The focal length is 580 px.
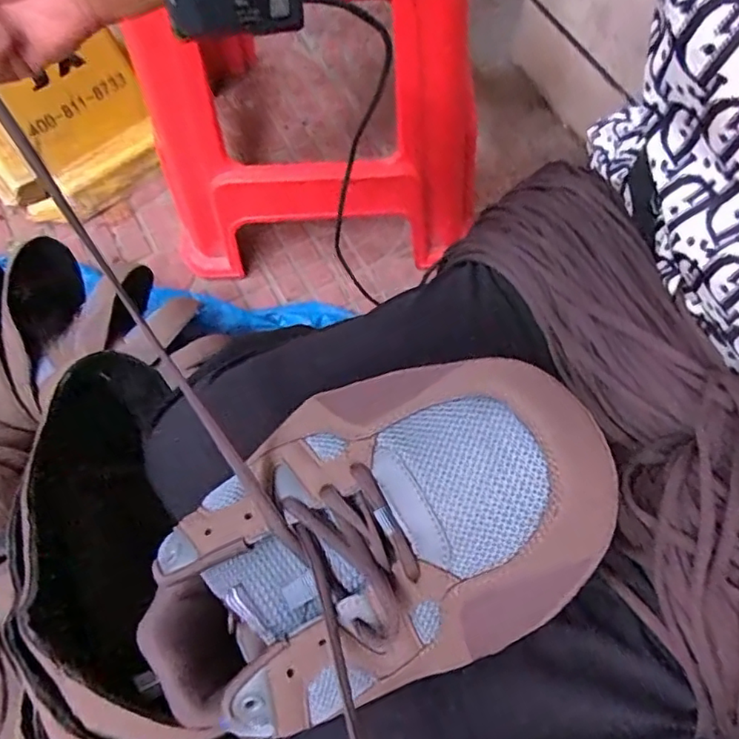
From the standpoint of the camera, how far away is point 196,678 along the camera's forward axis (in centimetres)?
26.4

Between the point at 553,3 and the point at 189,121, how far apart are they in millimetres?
541

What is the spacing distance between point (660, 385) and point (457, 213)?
52.4 centimetres

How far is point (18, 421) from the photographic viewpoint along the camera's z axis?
0.63 metres

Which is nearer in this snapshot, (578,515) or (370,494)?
(578,515)

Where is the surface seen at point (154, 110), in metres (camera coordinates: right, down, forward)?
(-0.223, -0.270, 0.622)

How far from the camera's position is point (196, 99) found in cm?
61.9

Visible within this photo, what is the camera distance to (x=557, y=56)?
3.051 feet

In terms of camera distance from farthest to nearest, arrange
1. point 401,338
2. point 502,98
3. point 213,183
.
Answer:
point 502,98 > point 213,183 > point 401,338

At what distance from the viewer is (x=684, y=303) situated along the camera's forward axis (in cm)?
30.8

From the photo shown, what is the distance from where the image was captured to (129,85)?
0.82m

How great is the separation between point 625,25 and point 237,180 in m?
0.53

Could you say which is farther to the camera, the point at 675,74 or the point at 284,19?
the point at 284,19

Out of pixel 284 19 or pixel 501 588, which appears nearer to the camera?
pixel 501 588

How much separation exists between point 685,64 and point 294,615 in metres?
0.27

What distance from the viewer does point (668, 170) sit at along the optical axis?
25.8cm

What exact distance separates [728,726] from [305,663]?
225 mm

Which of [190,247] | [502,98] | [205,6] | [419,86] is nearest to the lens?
[205,6]

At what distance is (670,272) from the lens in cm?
32.3

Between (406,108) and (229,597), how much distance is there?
531 mm

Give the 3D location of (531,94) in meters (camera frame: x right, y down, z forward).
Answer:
(0.266, -0.445, 0.937)

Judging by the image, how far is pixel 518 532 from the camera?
0.20 metres

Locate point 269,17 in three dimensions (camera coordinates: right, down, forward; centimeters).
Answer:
(-5.2, -18.6, 31.2)
